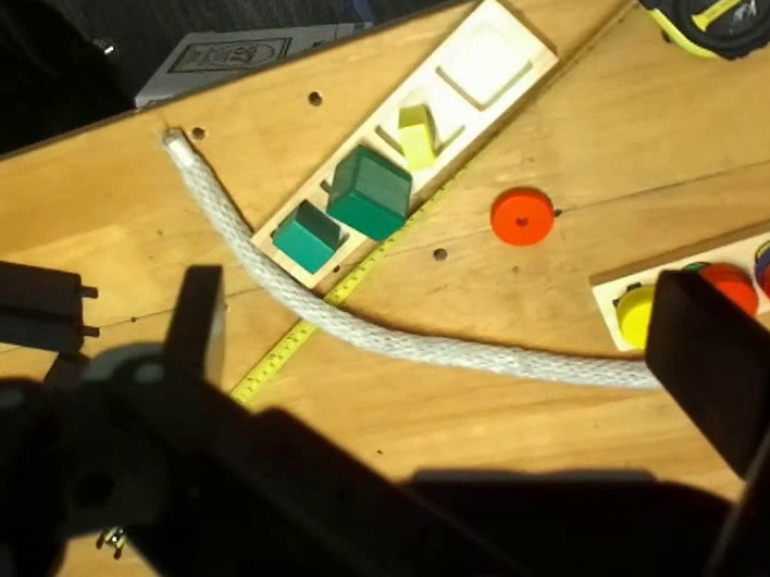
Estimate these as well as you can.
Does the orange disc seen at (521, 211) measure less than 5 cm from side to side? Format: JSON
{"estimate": true}
